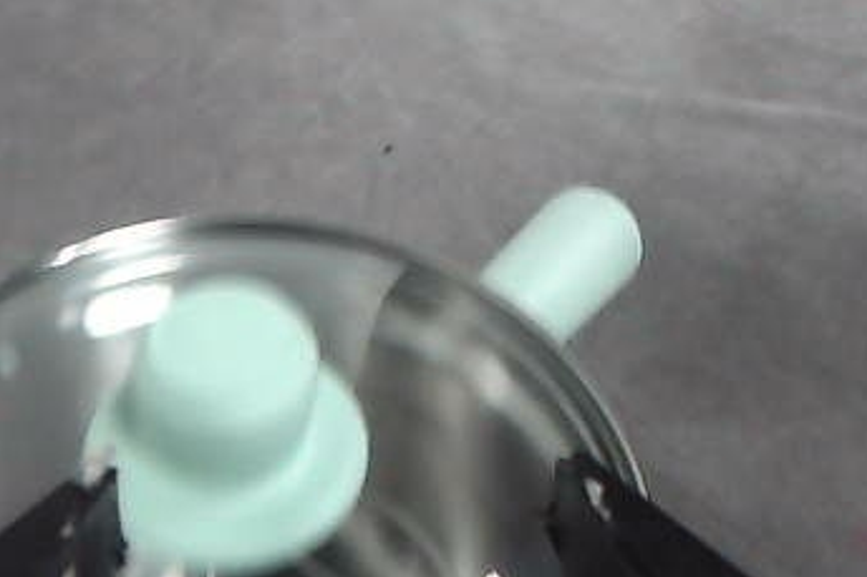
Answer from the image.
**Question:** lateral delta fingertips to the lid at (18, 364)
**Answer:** 2.7 inches left

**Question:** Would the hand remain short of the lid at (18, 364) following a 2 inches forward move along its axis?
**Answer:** yep

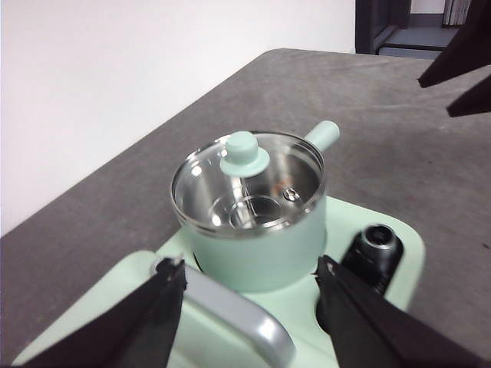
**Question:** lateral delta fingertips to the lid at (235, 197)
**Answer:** 0.7 inches left

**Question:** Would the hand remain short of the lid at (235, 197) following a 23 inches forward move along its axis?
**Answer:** nope

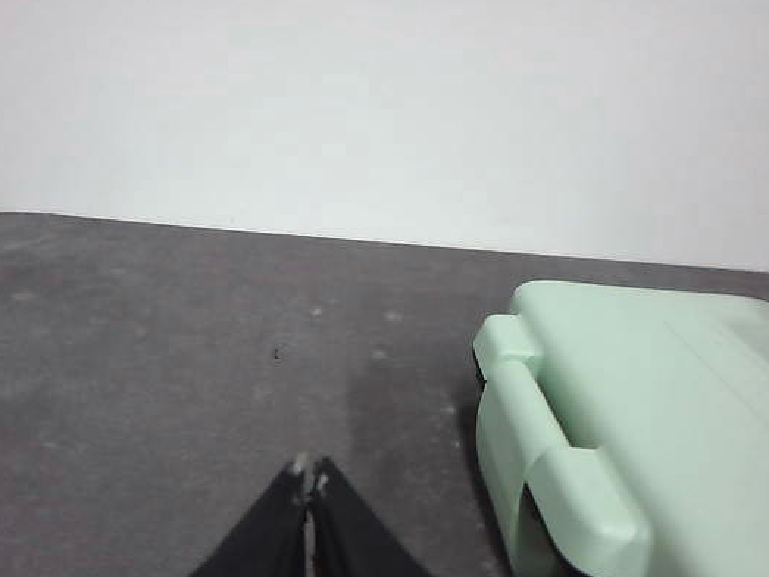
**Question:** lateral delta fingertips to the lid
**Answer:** 6.0 inches right

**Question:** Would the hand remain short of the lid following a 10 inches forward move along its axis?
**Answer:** nope

